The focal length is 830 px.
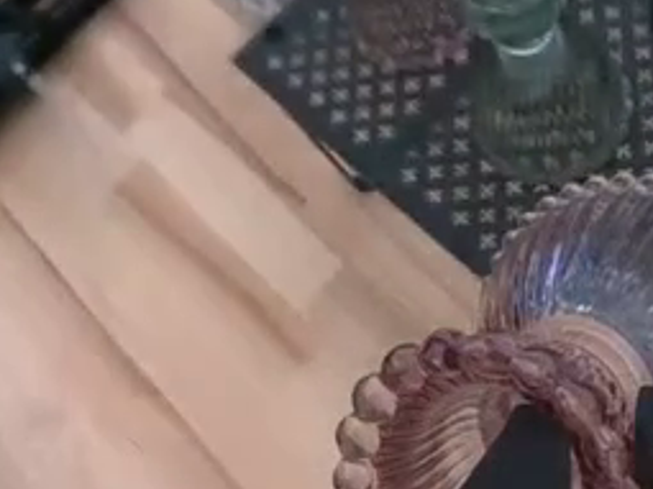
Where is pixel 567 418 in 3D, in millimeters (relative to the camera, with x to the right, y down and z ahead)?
(28, 20, 92)

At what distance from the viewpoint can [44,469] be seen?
0.55 meters

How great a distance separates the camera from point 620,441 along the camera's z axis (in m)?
0.09

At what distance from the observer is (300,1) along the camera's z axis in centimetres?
42.0

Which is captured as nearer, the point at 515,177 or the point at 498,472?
the point at 498,472

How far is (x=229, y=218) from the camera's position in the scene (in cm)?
56.3

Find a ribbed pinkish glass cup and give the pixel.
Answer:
[618,346]

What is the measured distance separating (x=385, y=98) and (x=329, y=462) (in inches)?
8.31

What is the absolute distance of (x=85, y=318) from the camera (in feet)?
1.90

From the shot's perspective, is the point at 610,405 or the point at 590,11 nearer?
the point at 610,405

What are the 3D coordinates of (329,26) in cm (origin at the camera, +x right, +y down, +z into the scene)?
(0.4, -10.3, 40.8)

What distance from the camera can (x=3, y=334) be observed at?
1.982 ft

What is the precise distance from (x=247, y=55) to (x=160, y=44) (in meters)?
0.24

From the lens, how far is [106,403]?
0.55 metres

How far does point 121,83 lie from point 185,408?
0.832 feet

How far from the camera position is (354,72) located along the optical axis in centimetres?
39.2

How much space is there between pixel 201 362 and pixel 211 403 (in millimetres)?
28

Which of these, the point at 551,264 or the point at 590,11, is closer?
the point at 551,264
